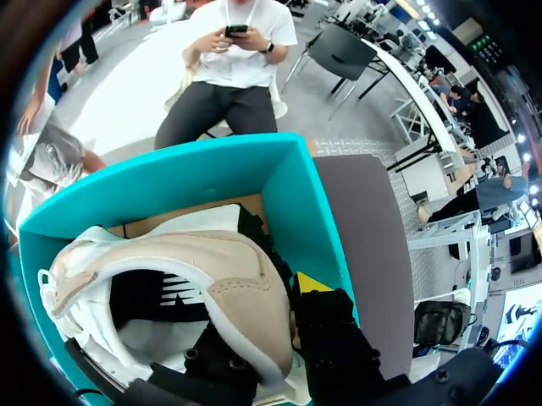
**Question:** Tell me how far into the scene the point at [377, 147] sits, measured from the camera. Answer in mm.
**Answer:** about 1646 millimetres

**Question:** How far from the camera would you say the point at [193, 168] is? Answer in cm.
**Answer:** about 12.5 centimetres

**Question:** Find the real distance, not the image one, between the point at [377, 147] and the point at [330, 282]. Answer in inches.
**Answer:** about 76.2 inches

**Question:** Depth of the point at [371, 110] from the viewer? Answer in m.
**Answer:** about 1.825 metres

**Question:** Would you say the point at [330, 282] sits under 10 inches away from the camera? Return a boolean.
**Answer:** true

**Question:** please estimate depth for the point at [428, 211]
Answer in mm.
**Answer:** about 1619 millimetres

